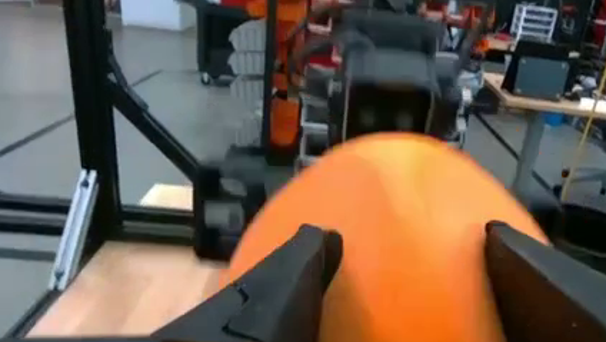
Work out how far pixel x=348, y=281 is from the camera's viewpoint.
A) 11.2 in
B) 6.3 in
C) 3.5 in
D) 20.0 in
=> C
Which is further into the scene, pixel x=372, y=279 or pixel x=432, y=108?
A) pixel x=372, y=279
B) pixel x=432, y=108
=> B
Roughly how far is pixel x=348, y=281 from pixel x=372, y=279 in the actual scene in inches?
=> 0.2 in.
Measure pixel x=463, y=282 to pixel x=432, y=108, straight line.
A) 3.2 in
B) 5.6 in
C) 1.8 in
=> B
